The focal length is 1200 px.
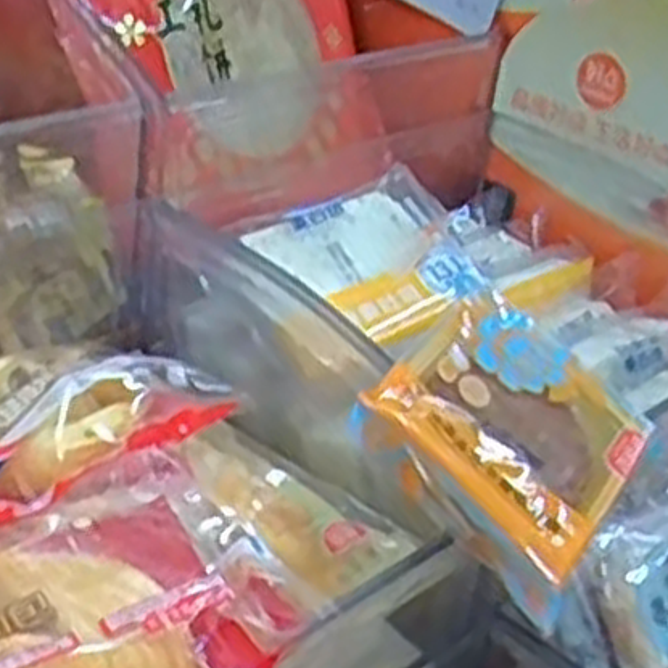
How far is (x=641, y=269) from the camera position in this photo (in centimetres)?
75.1

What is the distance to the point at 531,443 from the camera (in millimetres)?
497

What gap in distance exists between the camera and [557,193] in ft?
2.56

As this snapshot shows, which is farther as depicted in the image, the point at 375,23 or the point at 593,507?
the point at 375,23

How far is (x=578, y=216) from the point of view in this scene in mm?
773

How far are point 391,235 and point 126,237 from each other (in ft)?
0.47

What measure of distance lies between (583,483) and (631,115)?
1.054 ft

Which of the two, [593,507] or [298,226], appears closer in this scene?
[593,507]

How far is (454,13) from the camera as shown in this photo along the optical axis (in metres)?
0.80

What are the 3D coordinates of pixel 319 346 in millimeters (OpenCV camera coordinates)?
(-7, 6, 554)

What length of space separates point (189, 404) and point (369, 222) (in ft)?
0.60

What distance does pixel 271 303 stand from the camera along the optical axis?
56.9 centimetres

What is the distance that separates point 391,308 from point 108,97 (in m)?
0.18

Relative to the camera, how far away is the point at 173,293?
64.9 cm

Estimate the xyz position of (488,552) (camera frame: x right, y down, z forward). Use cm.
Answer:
(5.8, 8.3, 46.4)

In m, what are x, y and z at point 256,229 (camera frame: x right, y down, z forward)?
(-0.042, -0.057, 0.654)

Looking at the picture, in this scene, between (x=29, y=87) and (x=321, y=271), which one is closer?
(x=321, y=271)

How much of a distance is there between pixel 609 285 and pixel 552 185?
78 millimetres

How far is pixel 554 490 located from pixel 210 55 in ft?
1.18

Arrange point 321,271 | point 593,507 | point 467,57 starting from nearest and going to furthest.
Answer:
point 593,507, point 321,271, point 467,57

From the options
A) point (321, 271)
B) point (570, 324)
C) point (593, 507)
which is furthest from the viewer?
point (570, 324)

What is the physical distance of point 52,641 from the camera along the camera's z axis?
34.1cm

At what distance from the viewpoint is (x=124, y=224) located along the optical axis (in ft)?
2.06
